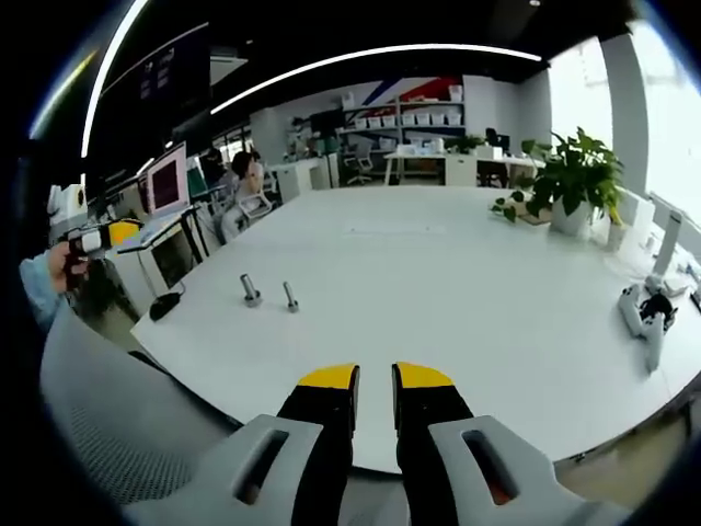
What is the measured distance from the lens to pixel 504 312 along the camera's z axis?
339 mm

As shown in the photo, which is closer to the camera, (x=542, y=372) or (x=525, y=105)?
(x=542, y=372)

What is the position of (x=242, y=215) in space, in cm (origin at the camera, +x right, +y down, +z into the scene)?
(-131.1, -46.7, 212.2)

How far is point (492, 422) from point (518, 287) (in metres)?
0.422

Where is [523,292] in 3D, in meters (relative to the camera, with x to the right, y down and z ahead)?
(0.300, 0.062, 0.372)

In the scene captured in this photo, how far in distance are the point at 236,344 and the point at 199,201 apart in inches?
86.77

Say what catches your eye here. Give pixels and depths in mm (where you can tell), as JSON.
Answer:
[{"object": "large white table", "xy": [460, 285], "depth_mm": 420}, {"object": "potted plant", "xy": [575, 174]}]

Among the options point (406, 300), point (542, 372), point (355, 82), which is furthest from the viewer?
point (355, 82)

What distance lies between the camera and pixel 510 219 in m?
0.617

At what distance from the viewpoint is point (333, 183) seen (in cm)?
440.3

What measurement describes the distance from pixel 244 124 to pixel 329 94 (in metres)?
2.557

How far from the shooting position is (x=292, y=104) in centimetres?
510.6

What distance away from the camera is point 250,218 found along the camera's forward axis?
216.5 cm

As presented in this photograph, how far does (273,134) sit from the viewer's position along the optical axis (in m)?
5.229

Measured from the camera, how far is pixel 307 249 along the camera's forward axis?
2.053ft

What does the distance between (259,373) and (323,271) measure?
27.9 cm

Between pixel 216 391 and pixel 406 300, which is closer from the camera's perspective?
pixel 216 391

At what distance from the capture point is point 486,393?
0.224 m
